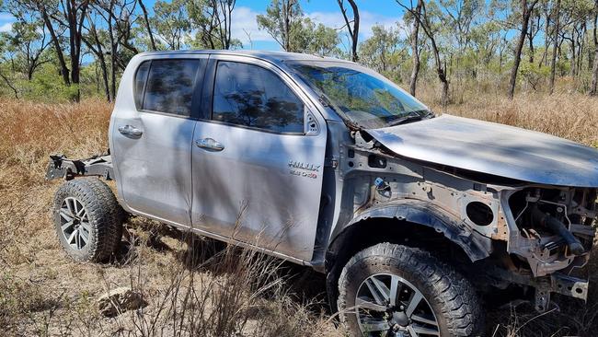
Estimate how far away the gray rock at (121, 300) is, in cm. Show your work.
Endpoints: (96, 308), (141, 294)
Actual size ≈ 31.2 cm
Size in the image = √((141 - 96)² + (308 - 294)²) = 47 px
Focal length ≈ 460 px
Depth = focal length · actual size / size in the image = 460 · 31.2 / 47 = 305.4 cm
